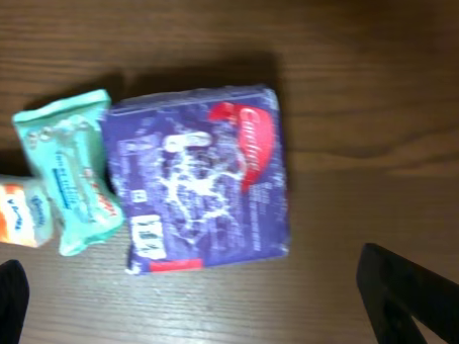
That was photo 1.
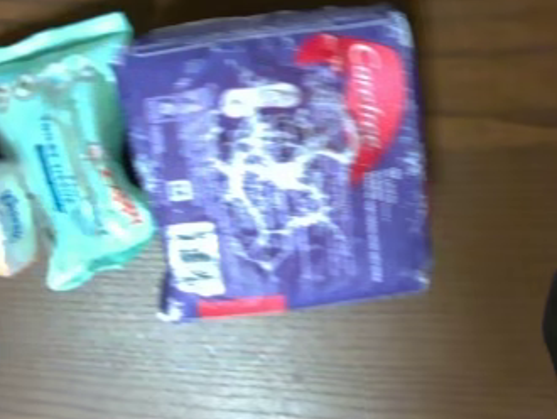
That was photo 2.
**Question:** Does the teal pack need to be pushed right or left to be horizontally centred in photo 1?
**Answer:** right

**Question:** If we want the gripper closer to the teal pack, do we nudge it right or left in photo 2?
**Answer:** left

